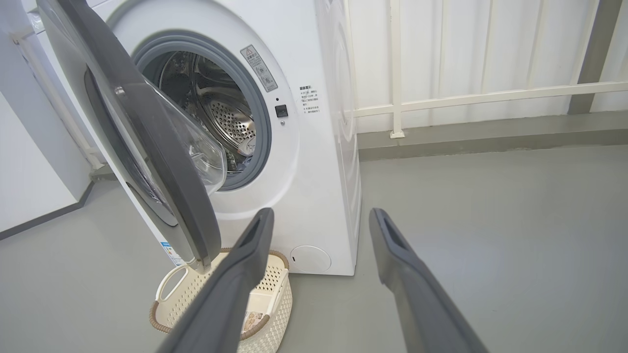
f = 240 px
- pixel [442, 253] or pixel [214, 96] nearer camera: Pixel [442, 253].
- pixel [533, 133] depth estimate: 103.3 centimeters.
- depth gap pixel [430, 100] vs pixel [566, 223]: 48.5 centimeters.
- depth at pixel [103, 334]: 62.2 centimeters.
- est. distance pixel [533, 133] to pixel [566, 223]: 55.2 centimeters.
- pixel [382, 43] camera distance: 106.1 centimeters.
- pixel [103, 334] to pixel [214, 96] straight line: 76.2 centimeters.
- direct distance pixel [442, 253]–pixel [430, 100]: 78.1 centimeters.
